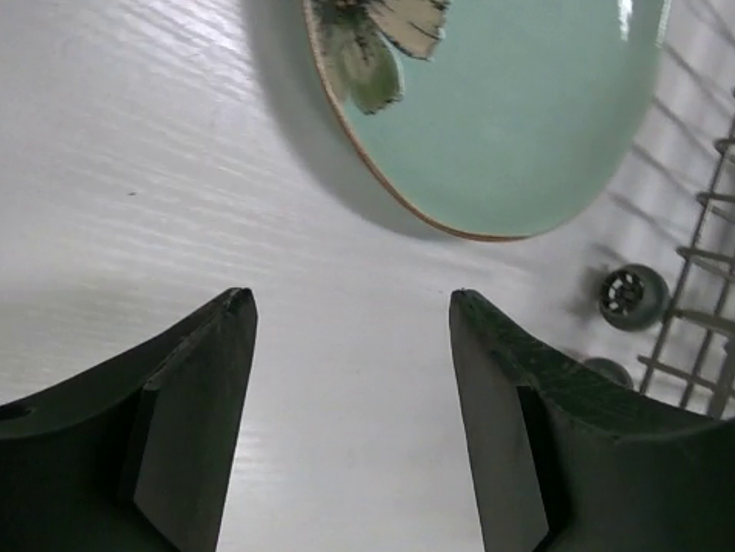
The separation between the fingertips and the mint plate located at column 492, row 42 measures 0.143 meters.
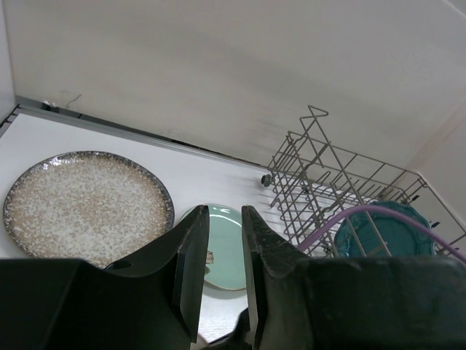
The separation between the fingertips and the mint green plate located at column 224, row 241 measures 0.447 meters.
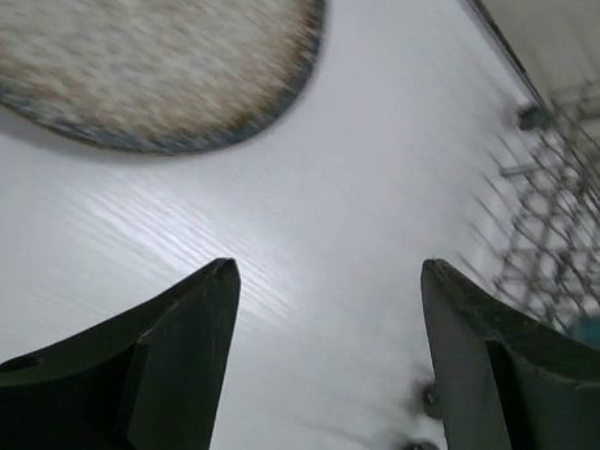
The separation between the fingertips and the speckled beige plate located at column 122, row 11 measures 0.227 meters.
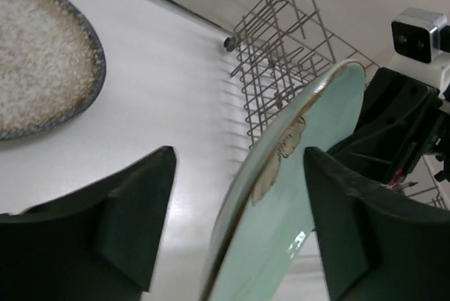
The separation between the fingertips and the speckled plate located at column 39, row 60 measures 0.376 meters.
